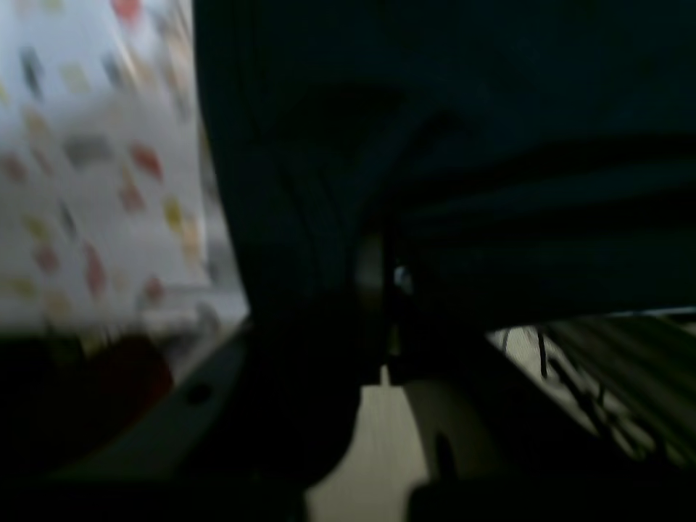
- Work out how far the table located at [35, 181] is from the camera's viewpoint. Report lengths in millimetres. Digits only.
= 182
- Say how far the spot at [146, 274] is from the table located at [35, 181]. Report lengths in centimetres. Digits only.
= 6.2
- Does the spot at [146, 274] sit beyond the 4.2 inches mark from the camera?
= Yes
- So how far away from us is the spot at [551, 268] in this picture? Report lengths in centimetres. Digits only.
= 15.2
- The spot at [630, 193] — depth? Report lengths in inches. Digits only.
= 6.0
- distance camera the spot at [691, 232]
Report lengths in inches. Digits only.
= 6.1
